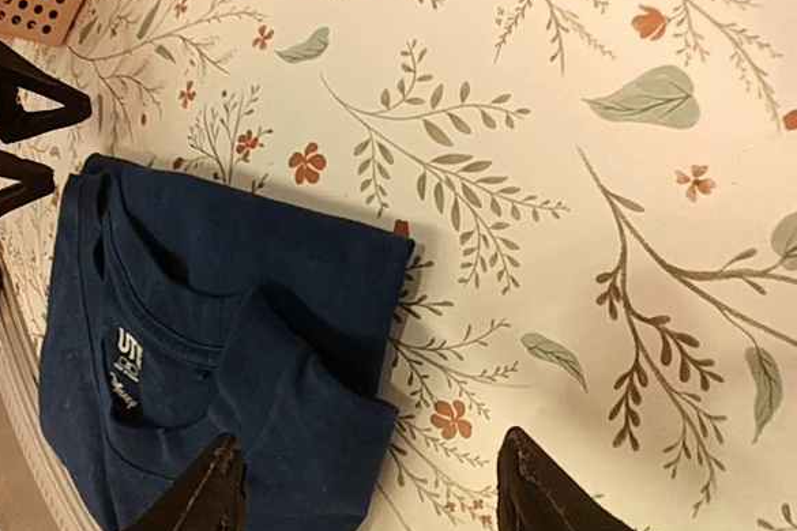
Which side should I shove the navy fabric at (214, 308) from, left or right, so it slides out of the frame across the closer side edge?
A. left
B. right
B
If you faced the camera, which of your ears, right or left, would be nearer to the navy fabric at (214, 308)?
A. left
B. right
B
